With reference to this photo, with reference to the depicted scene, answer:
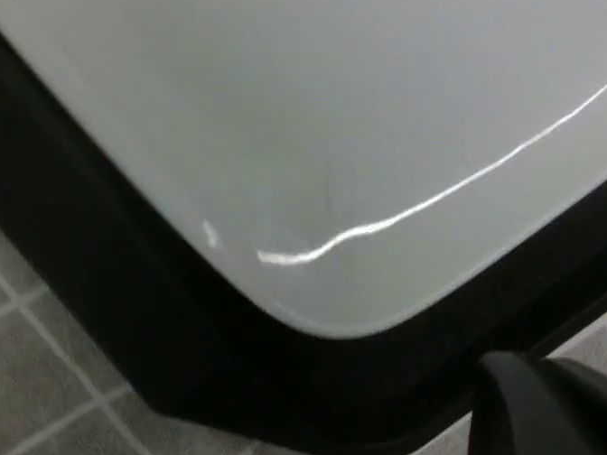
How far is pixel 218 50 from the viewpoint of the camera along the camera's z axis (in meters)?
0.207

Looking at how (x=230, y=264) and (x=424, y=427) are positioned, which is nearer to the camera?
(x=230, y=264)

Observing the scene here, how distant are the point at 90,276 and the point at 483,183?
11.1 centimetres

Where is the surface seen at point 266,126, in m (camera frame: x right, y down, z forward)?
(-0.010, -0.027, 0.214)

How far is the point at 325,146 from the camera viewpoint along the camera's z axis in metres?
0.219

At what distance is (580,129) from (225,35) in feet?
0.343

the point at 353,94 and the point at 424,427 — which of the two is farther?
the point at 424,427

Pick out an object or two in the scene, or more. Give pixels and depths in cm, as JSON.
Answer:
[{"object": "tray", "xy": [74, 254], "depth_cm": 19.4}, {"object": "plate", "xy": [336, 91], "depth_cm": 21.8}]

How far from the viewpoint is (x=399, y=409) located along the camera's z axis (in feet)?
0.847

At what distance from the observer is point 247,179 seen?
0.695 feet

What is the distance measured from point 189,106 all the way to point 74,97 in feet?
0.096

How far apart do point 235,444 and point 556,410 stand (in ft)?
0.530

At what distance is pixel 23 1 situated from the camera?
187 mm

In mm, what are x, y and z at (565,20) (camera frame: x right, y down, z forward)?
(72, -57, 231)

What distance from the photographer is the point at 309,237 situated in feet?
0.714

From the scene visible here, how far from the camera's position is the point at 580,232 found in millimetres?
262

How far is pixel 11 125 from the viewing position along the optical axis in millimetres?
185
